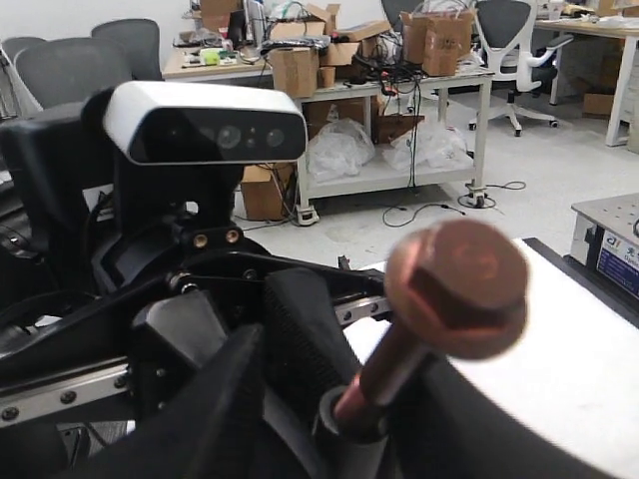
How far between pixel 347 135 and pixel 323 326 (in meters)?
2.481

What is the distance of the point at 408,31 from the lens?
224.6 cm

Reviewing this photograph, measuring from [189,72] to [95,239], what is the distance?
2.585 metres

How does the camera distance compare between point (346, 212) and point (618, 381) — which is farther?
point (346, 212)

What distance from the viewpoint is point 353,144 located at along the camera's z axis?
2.533 metres

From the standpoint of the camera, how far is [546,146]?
301.1cm

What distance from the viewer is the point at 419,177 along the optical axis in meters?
2.404

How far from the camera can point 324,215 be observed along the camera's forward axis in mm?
2456

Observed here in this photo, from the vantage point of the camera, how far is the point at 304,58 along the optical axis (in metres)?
2.023

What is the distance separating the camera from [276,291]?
0.483 ft

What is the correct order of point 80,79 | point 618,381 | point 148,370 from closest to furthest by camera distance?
1. point 148,370
2. point 618,381
3. point 80,79

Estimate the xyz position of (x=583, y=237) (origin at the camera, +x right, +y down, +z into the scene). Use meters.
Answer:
(0.404, 0.030, 0.768)

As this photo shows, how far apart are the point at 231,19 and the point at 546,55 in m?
2.015

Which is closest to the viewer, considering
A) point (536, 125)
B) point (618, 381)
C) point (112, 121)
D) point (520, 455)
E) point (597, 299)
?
point (520, 455)

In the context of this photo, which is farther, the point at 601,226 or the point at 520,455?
the point at 601,226

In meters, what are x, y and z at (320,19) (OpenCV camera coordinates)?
(-0.021, -1.016, 2.504)

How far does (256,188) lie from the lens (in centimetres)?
246.6

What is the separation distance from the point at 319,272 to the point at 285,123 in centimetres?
5.2

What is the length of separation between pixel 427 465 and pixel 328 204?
250.1 centimetres

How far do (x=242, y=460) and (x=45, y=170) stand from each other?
0.134m

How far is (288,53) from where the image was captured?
79.00 inches

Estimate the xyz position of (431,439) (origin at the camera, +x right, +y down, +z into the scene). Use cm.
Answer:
(1.8, 3.6, 8.1)

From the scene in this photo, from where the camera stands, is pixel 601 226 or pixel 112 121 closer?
pixel 112 121
